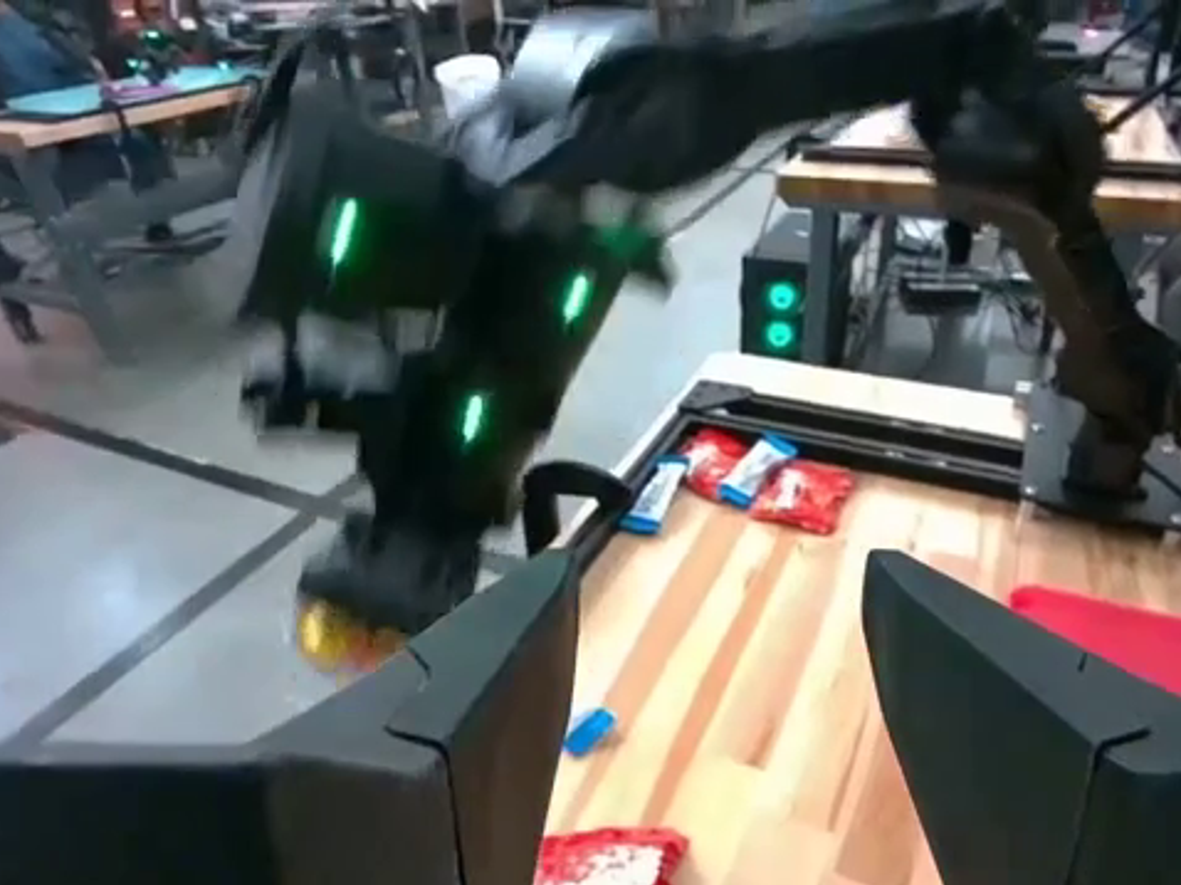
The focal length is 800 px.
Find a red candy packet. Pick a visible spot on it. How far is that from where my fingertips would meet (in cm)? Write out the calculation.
Where the fingertips would meet: at (731, 591), depth ≈ 11.0 cm
Red candy packet: at (804, 498), depth ≈ 68.8 cm
Ahead = object depth − fingertip depth = 68.8 − 11.0 = 57.8 cm
Right of the fingertips ≈ 11.6 cm
Down from the fingertips ≈ 2.1 cm
Straight-line distance = √(ahead² + right² + down²) = √(57.8² + 11.6² + 2.1²) = 59.0 cm
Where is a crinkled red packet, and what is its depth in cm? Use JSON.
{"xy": [616, 849], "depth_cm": 42.5}
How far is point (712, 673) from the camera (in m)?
0.540
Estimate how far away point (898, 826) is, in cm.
44.2
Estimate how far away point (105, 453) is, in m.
2.474
